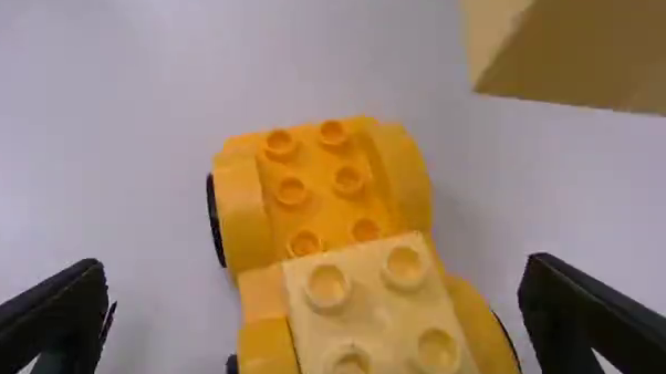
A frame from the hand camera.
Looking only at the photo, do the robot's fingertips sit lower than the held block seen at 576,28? Yes.
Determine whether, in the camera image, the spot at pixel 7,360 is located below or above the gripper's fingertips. In the camera image, the spot at pixel 7,360 is below the gripper's fingertips.
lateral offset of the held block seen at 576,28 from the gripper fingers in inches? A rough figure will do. Right: 1 inch.
